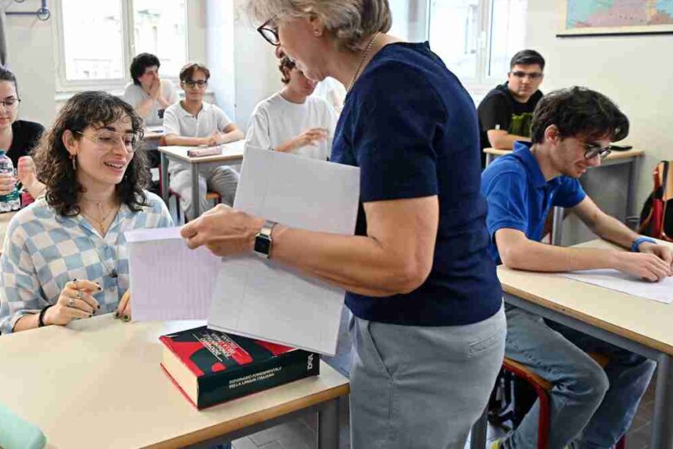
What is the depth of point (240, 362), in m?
1.189
